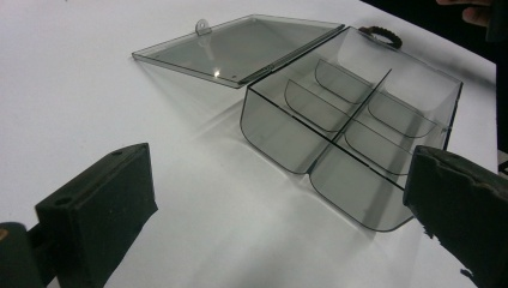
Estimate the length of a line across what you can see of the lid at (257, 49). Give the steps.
Real size ≈ 15.8 cm
Endpoints: (143, 61), (319, 44)
Apparent size = √((319 − 143)² + (61 − 44)²) = 177 px
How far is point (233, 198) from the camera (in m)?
0.163
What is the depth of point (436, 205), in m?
0.071
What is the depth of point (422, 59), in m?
0.376
